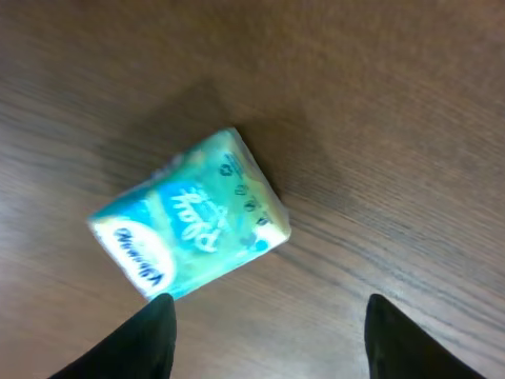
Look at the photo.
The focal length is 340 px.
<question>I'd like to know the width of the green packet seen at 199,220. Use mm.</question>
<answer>In reality, the green packet seen at 199,220 is 50 mm wide.</answer>
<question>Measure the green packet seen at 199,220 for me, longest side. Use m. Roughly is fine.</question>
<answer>The estimate for the length of the green packet seen at 199,220 is 0.07 m.</answer>
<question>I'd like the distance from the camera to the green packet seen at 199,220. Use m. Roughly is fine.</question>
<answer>The depth of the green packet seen at 199,220 is 0.14 m.</answer>
